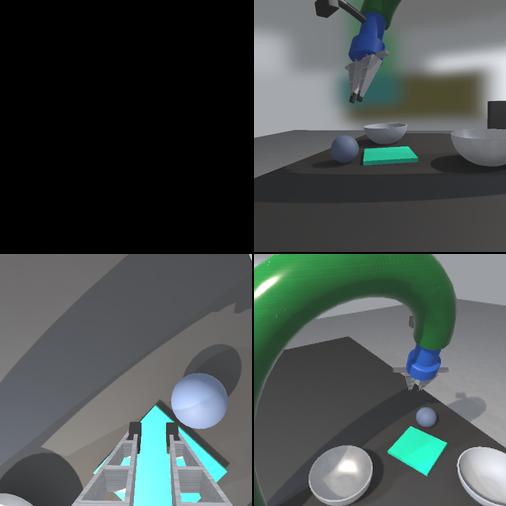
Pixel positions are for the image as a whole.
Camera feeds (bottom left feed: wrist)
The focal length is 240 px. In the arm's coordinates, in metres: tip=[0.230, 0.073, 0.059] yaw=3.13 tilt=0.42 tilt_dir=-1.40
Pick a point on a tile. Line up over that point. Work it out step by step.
Tile: at (158, 469)
Spot straight below the gripper: (163, 401)
Offset right in the image ≈ -0.004 m
Offset up in the image ≈ -0.077 m
Image right, in the arm's axes = (cos(yaw), sin(yaw)) = (cos(3.13), sin(3.13)) = (-1.000, 0.012)
Image up, in the arm's axes = (-sin(yaw), cos(yaw)) = (-0.012, -1.000)
Move = offset right * image right + offset up * image up = -0.004 * (-1.000, 0.012) + (-0.077) * (-0.012, -1.000) = (0.005, 0.077) m
Goal = tip + move = (0.230, 0.073) + (0.005, 0.077) = (0.235, 0.150) m
Length of the move = sqrt(0.005^2 + 0.077^2) = 0.077 m
Lined up already (within 0.02 m)? 0.077 >= 0.02, so no
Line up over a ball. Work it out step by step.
Ball: at (199, 401)
Spot straight below the gripper: (163, 401)
Offset right in the image ≈ 0.036 m
Offset up in the image ≈ 0.008 m
Image right, in the arm's axes = (cos(yaw), sin(yaw)) = (cos(3.13), sin(3.13)) = (-1.000, 0.012)
Image up, in the arm's axes = (-sin(yaw), cos(yaw)) = (-0.012, -1.000)
Move = offset right * image right + offset up * image up = 0.036 * (-1.000, 0.012) + 0.008 * (-0.012, -1.000) = (-0.036, -0.008) m
Goal = tip + move = (0.230, 0.073) + (-0.036, -0.008) = (0.194, 0.065) m
Length of the move = sqrt((-0.036)^2 + (-0.008)^2) = 0.037 m
Lined up already (within 0.02 m)? 0.037 >= 0.02, so no
